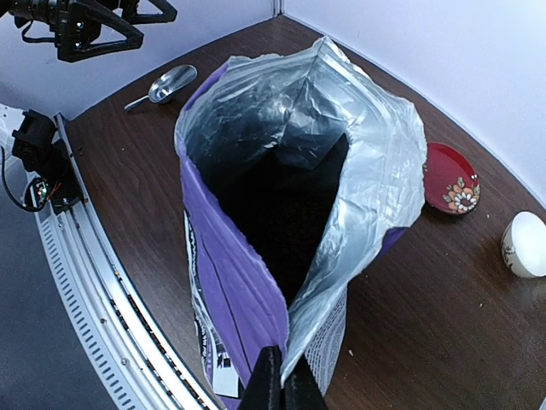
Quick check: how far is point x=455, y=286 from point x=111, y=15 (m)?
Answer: 0.559
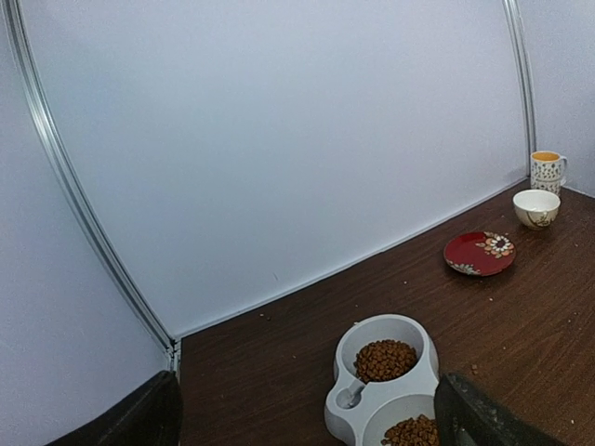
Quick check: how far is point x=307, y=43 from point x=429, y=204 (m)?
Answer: 0.493
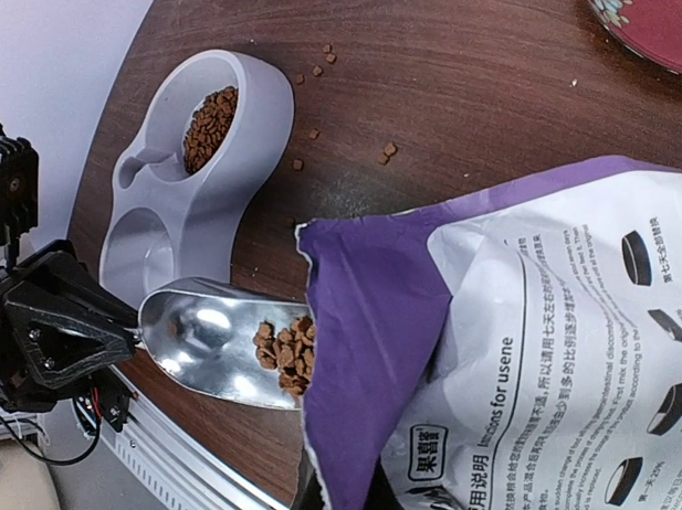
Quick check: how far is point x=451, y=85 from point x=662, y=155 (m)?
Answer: 0.168
